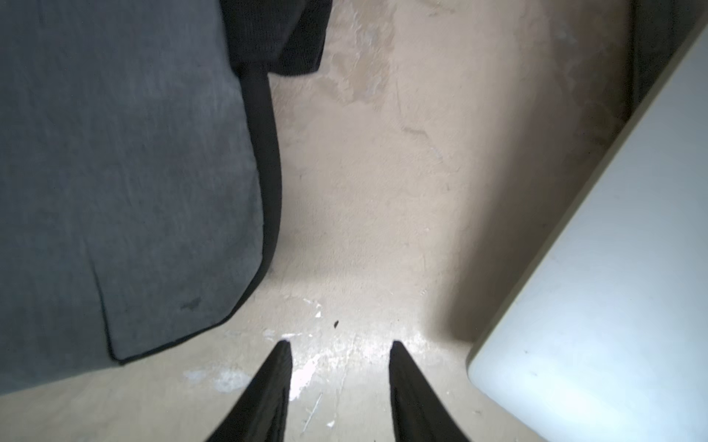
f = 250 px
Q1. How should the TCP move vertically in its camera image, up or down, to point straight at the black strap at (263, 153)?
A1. Up, in the camera frame.

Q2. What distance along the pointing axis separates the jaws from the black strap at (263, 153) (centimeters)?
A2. Close to 6.4 centimetres.

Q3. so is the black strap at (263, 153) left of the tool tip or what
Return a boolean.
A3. True

